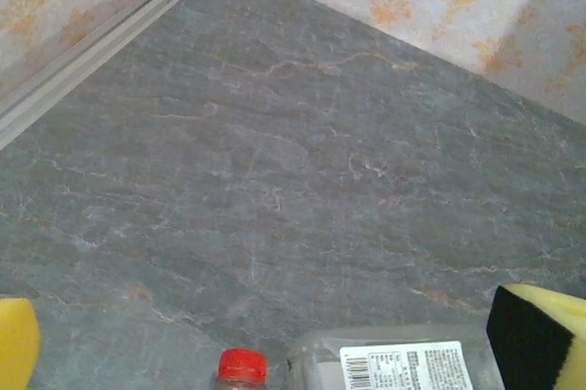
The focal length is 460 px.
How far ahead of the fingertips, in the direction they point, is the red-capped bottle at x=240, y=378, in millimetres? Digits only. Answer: 118
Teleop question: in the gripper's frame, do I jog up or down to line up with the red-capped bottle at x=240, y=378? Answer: down
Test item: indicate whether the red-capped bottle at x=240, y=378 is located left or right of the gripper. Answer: left
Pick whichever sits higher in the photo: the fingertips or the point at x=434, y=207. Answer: the point at x=434, y=207
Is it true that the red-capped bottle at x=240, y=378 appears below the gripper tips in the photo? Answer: yes
